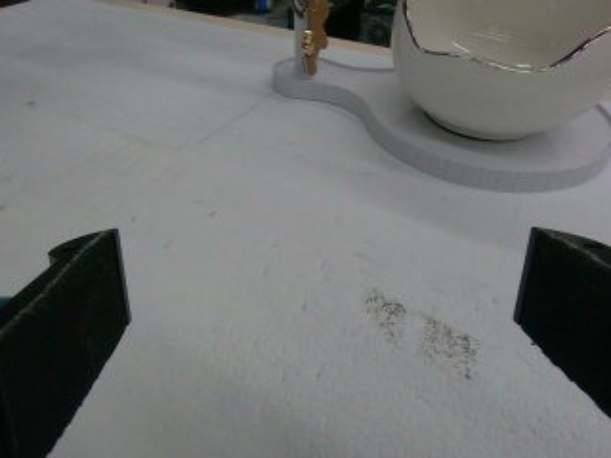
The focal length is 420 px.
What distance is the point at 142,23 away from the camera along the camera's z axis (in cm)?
48.9

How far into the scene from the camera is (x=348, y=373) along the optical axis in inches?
6.53

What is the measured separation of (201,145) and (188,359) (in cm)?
16.5

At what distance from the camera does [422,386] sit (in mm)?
163

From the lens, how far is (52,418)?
63mm

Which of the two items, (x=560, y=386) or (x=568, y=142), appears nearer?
(x=560, y=386)

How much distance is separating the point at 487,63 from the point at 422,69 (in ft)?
0.120

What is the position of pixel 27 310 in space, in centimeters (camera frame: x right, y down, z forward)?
(-4.2, 1.2, 5.9)

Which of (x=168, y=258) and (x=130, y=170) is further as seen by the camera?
(x=130, y=170)

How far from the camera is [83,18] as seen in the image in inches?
19.87

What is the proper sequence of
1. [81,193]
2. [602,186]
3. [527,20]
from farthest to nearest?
[527,20] → [602,186] → [81,193]

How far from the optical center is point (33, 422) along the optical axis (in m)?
0.059

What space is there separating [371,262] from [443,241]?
44 millimetres

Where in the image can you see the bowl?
[512, 65]

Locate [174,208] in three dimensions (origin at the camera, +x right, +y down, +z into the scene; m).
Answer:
(-0.076, -0.012, 0.235)

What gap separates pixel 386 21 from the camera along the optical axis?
1.582 meters

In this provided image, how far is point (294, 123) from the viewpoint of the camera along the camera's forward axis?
31.3cm

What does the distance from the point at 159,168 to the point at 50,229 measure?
76 mm
